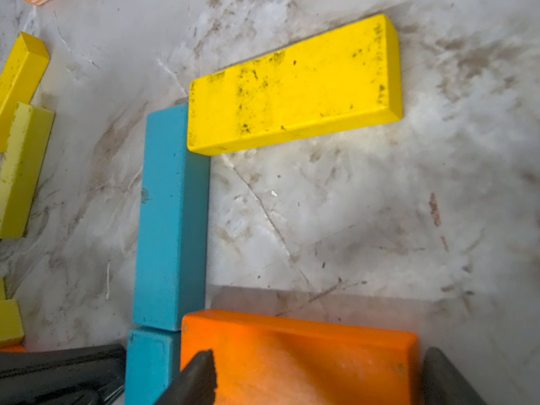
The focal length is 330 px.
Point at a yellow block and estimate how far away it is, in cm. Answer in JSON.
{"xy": [327, 86], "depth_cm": 10.9}
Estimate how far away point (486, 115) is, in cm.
9.8
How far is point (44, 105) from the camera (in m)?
0.253
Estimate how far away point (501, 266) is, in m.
0.091
